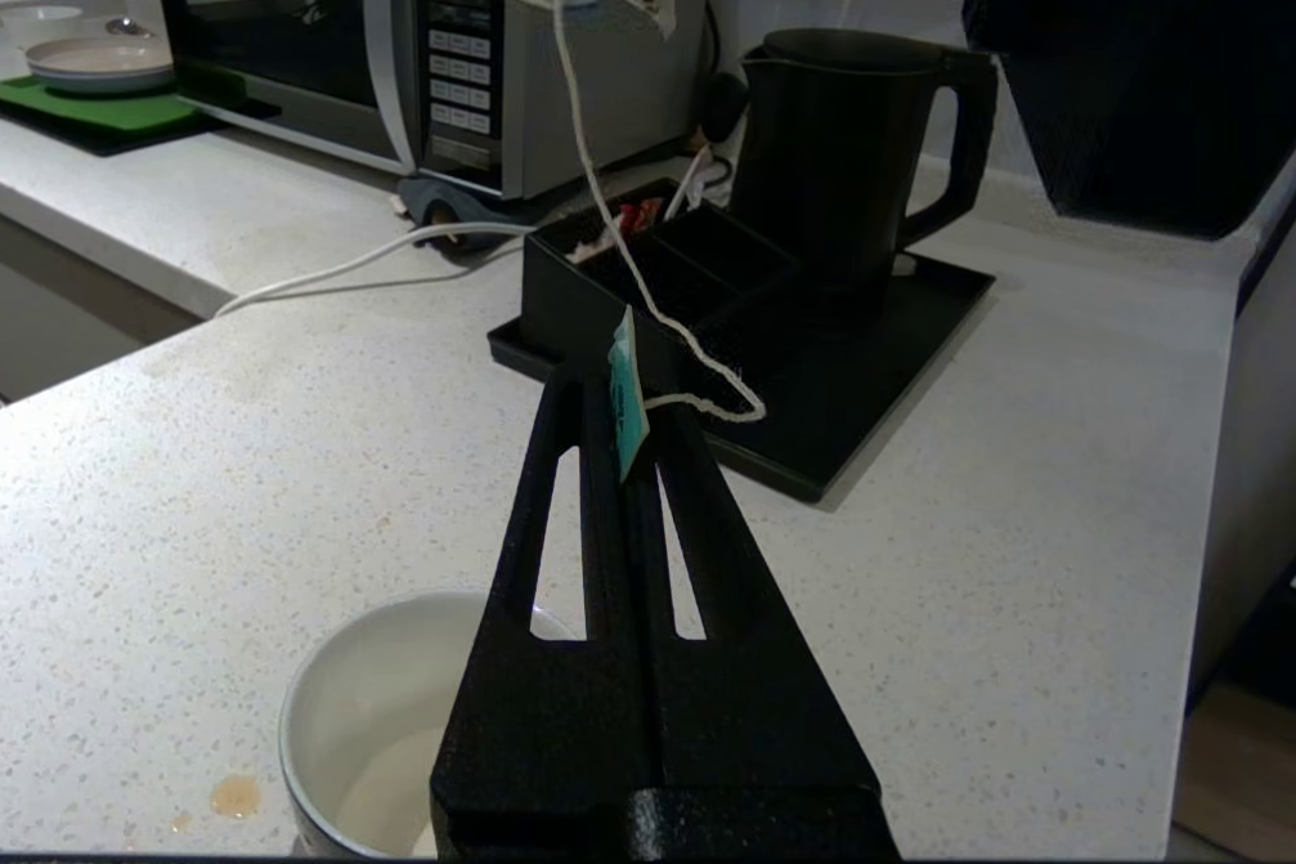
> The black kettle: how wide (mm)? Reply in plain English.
The span of the black kettle from edge to edge is 178 mm.
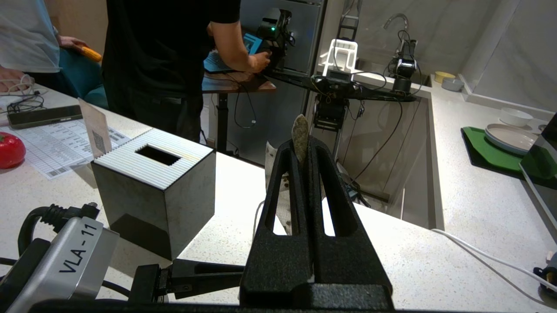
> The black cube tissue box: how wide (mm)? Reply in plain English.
The span of the black cube tissue box from edge to edge is 222 mm.
